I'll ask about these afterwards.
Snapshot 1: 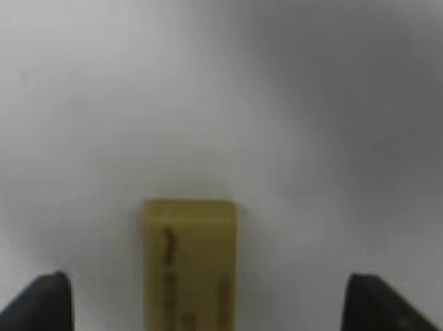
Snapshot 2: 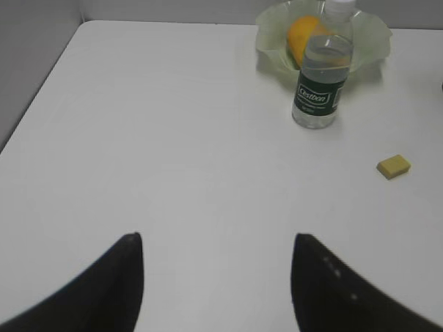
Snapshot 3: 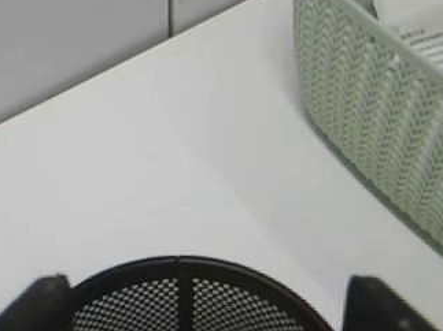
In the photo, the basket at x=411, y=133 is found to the right of the gripper.
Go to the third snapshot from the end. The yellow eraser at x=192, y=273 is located 0.030 m from the end effector's fingertips.
